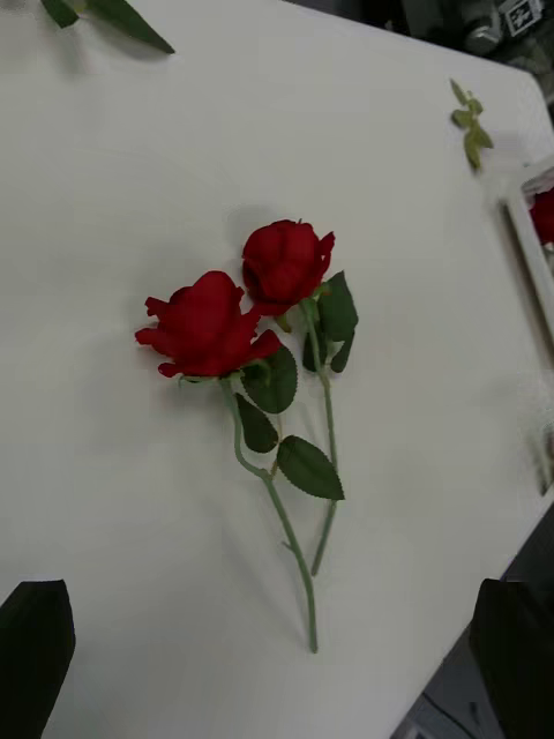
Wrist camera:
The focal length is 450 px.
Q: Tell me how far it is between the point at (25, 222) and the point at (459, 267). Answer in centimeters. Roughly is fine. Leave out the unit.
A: 53
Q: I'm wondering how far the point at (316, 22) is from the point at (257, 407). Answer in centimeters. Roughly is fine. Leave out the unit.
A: 47
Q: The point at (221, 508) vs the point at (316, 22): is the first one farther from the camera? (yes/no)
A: no
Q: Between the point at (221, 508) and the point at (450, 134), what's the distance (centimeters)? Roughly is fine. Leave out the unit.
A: 65
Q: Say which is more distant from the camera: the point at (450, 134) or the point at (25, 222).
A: point at (450, 134)
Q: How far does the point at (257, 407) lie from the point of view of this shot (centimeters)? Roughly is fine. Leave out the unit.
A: 33
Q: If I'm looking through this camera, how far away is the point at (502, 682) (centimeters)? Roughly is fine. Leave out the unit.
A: 9
